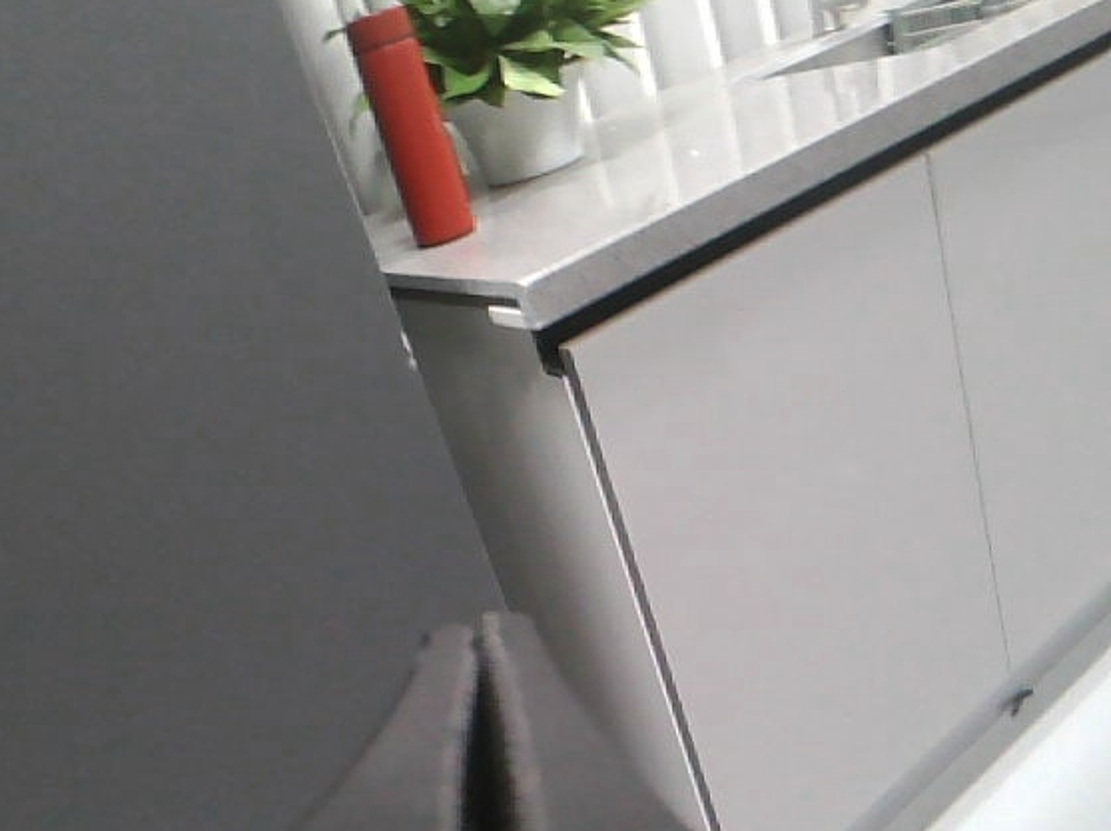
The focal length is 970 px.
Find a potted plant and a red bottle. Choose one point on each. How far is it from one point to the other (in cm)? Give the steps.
Potted plant: at (503, 42), depth: about 131.7 cm
Red bottle: at (415, 128), depth: about 112.0 cm
Gap across the image: about 20.2 cm
Depth gap = 131.7 - 112.0 = 19.7 cm
Straight-line distance = sqrt(gap across the image^2 + depth gap^2) = sqrt(20.2^2 + 19.7^2) = 28.2 cm
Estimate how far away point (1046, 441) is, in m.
1.295
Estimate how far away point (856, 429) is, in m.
1.089
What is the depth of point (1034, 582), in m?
1.318
